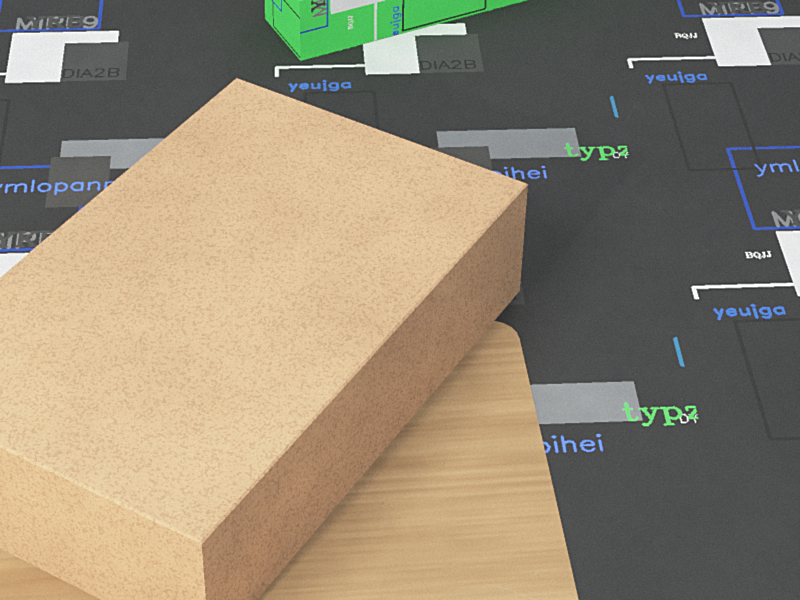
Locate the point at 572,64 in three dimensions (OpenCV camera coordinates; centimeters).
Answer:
(8.6, -11.7, 94.2)

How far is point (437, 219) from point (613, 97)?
0.203m

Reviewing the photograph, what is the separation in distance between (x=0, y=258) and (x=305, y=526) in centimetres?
21.4

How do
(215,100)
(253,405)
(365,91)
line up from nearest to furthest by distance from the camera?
(253,405)
(215,100)
(365,91)

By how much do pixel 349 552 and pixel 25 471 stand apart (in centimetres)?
12.3

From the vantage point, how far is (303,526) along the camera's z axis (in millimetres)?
690

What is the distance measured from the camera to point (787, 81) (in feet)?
3.062

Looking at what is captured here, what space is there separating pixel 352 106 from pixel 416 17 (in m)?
0.075

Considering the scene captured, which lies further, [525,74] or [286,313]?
[525,74]

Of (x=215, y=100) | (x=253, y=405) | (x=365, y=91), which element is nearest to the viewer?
(x=253, y=405)

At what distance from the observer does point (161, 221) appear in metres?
0.746

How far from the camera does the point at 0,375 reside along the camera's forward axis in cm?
67.8

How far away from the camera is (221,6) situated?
0.977 meters

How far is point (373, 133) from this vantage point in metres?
0.794

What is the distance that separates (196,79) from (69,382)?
28.7 centimetres

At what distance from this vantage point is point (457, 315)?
75.2 centimetres

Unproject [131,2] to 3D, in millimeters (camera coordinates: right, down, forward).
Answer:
(-139, -154, 978)

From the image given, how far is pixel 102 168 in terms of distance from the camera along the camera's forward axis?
0.870 m

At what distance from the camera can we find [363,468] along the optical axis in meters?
0.721

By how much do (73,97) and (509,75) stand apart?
0.700 feet

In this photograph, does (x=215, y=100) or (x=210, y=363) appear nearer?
(x=210, y=363)

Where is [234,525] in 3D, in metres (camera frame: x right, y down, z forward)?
(-0.056, 0.076, 0.637)
